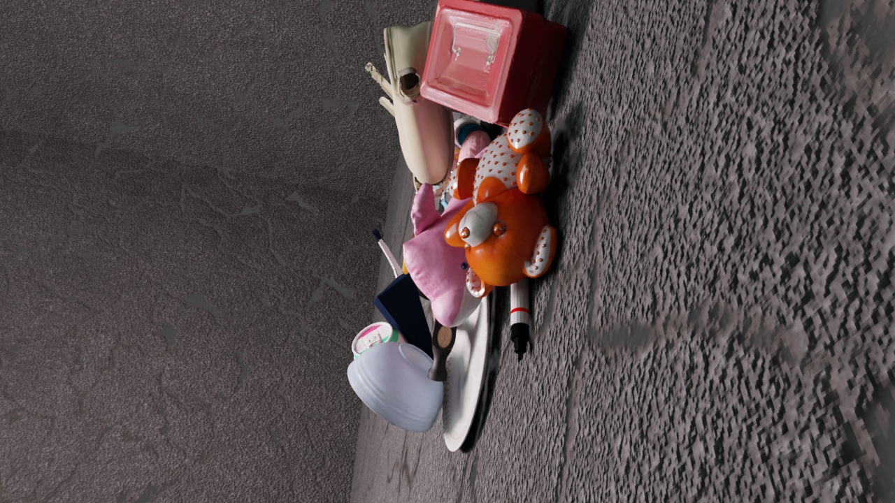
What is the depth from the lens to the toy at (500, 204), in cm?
66.3
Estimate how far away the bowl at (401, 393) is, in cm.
93.2
